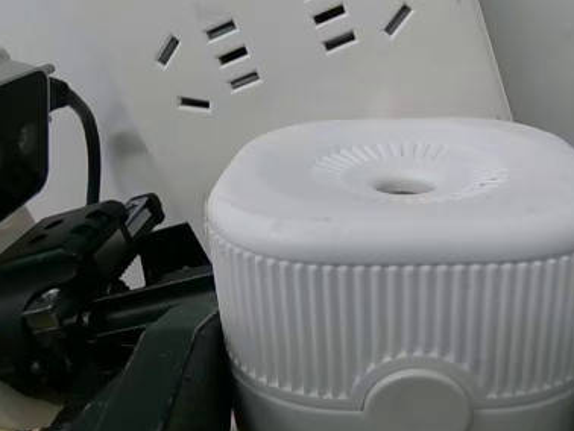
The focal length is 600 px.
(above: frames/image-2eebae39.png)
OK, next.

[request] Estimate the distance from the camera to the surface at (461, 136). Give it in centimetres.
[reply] about 10.3 centimetres
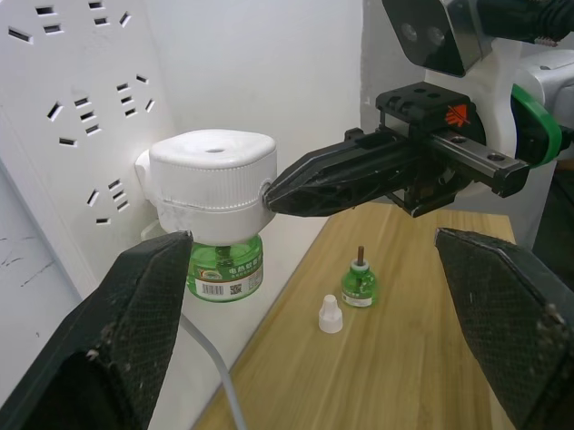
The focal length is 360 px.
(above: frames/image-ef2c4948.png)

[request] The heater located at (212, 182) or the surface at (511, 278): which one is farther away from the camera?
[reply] the heater located at (212, 182)
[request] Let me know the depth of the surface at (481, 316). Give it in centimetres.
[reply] about 8.0 centimetres
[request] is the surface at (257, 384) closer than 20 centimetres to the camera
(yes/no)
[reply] no
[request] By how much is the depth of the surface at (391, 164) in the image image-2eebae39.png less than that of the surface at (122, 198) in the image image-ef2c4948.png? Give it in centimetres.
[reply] 10.2 centimetres
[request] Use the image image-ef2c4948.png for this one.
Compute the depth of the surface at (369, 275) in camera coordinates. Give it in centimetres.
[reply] about 41.1 centimetres
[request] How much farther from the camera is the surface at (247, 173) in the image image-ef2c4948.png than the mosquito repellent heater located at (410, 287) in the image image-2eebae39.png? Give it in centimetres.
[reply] 9.1 centimetres
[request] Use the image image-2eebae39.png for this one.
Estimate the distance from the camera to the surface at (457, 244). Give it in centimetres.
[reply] about 6.4 centimetres
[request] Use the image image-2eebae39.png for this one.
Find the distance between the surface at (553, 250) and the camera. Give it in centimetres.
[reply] about 6.4 centimetres
